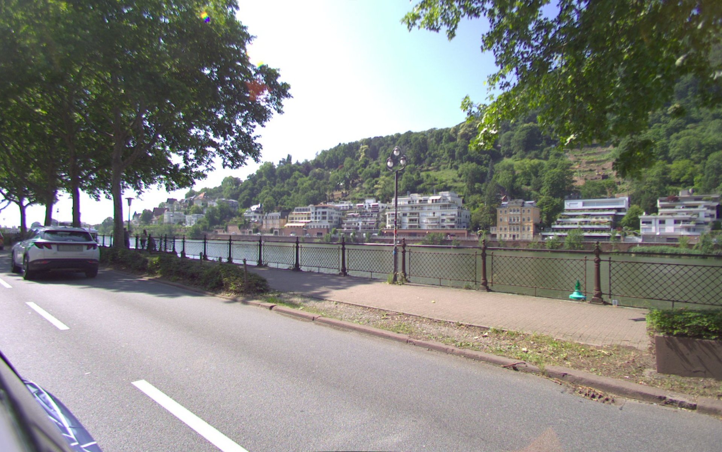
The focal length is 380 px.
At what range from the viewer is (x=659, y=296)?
23.9 feet

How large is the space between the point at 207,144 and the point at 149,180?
18353 millimetres

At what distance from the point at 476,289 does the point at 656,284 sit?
12.3ft

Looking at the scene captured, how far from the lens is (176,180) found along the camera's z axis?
33.7 m

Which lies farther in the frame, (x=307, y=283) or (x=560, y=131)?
(x=307, y=283)

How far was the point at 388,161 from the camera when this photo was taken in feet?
36.3

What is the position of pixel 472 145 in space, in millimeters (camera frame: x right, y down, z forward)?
(2499, -1638, 7989)

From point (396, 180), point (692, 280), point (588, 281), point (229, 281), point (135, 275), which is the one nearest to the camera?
point (692, 280)

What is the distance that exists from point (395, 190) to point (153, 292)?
7.23m

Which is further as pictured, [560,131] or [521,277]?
[521,277]

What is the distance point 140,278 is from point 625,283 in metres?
14.1

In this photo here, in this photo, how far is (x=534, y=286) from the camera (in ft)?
28.8

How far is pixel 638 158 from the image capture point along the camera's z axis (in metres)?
7.01

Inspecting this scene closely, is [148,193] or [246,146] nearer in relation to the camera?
[246,146]

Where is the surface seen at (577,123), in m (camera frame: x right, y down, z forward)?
(4.33, -1.91, 7.32)

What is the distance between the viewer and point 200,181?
109 ft

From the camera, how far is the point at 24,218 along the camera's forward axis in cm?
4664

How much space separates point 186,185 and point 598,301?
3329cm

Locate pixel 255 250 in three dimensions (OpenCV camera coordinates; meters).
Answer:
(-4.38, 1.10, 16.48)

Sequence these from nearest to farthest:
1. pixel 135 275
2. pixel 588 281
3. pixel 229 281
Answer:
pixel 588 281 < pixel 229 281 < pixel 135 275

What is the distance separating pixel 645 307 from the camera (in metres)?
7.53

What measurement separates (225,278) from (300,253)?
4.60m

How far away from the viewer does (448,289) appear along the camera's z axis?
9878 mm
